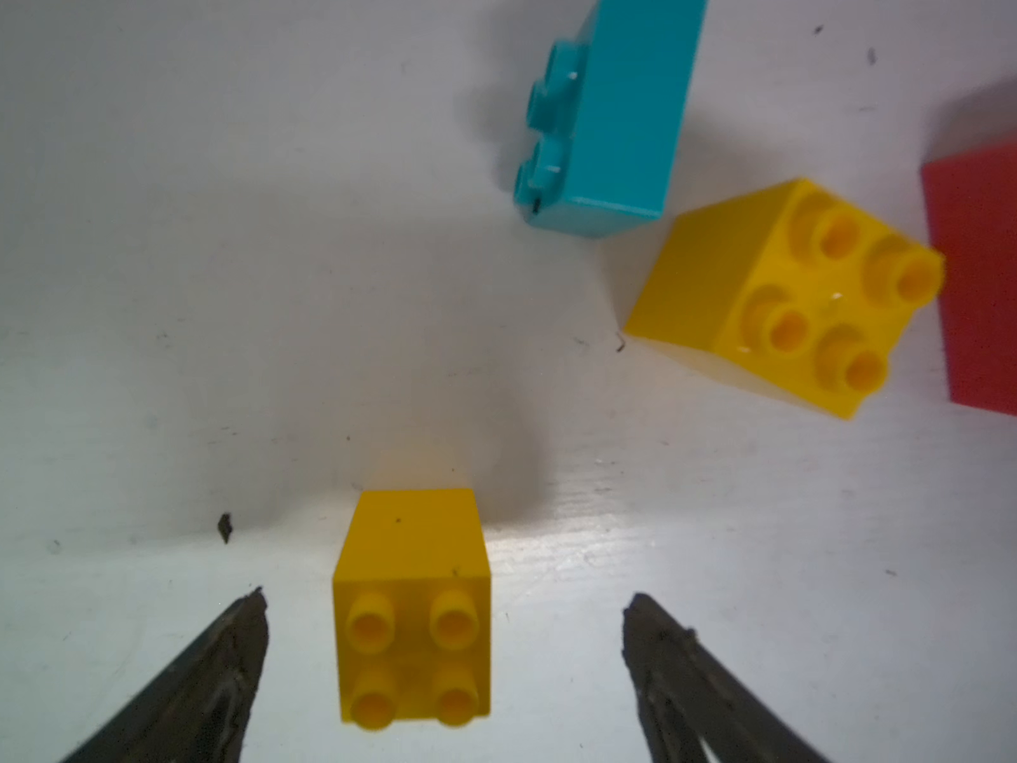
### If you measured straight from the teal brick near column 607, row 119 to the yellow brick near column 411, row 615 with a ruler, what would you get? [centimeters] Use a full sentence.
Taking depth into account, the teal brick near column 607, row 119 and the yellow brick near column 411, row 615 are 9.6 centimeters apart.

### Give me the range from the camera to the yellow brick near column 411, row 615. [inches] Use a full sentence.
Along the camera's viewing axis, the yellow brick near column 411, row 615 is 3.3 inches out.

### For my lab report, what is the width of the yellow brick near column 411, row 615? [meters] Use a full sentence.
The physical width of the yellow brick near column 411, row 615 comes out to 0.031 meters.

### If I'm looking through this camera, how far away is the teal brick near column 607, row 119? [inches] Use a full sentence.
The z-distance from the camera to the teal brick near column 607, row 119 is 3.1 inches.

